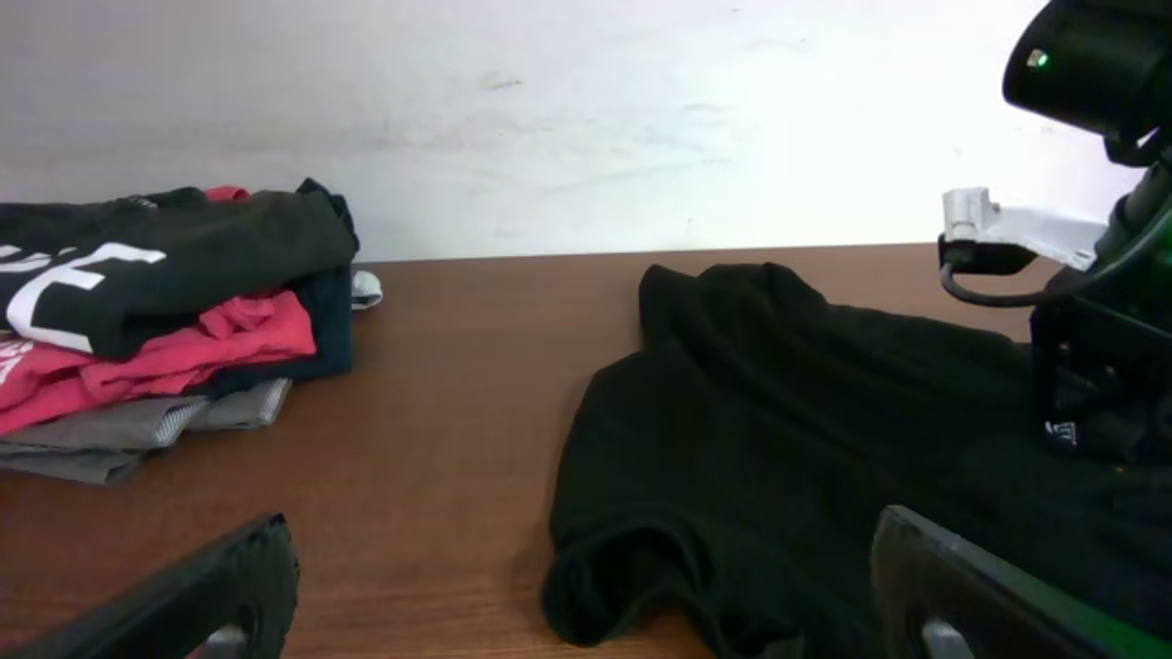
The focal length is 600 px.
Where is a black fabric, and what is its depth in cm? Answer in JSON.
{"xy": [795, 412], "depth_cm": 38.2}
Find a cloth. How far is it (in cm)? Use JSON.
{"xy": [119, 266], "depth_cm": 34.1}
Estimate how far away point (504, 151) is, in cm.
57.4
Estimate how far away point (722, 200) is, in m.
0.61
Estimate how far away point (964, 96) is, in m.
0.57
